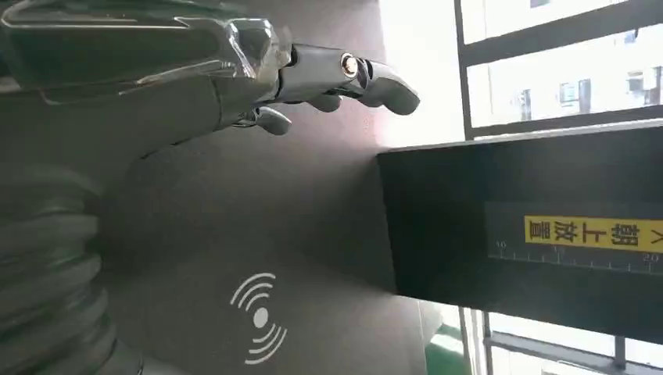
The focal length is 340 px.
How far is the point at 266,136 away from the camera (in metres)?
0.21

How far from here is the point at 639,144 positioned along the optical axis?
0.21m

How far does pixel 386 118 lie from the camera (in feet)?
1.17

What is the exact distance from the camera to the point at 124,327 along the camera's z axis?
144 mm
